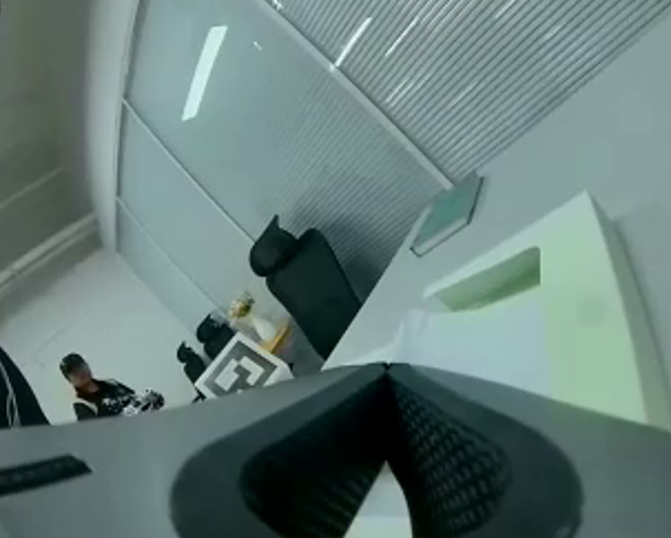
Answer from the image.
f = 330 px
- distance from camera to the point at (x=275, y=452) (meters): 0.076
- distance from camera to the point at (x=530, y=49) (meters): 0.673
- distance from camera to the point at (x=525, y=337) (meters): 0.305
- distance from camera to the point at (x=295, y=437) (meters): 0.081
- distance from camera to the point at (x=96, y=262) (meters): 3.467
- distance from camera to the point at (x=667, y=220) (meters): 0.213
